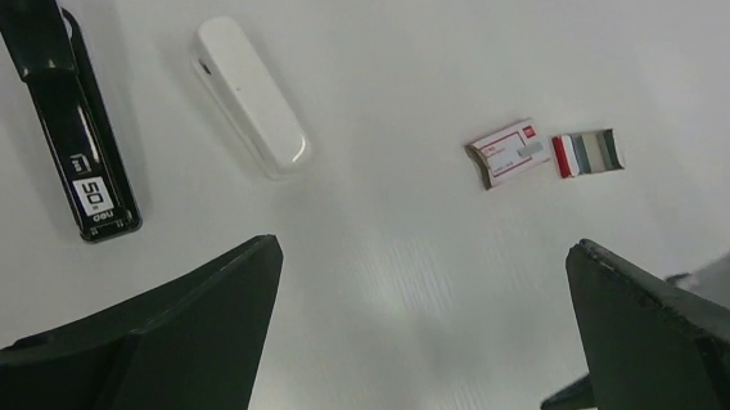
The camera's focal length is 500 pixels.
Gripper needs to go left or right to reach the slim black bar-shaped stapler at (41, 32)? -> left
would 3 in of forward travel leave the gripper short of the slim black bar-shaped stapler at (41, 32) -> Yes.
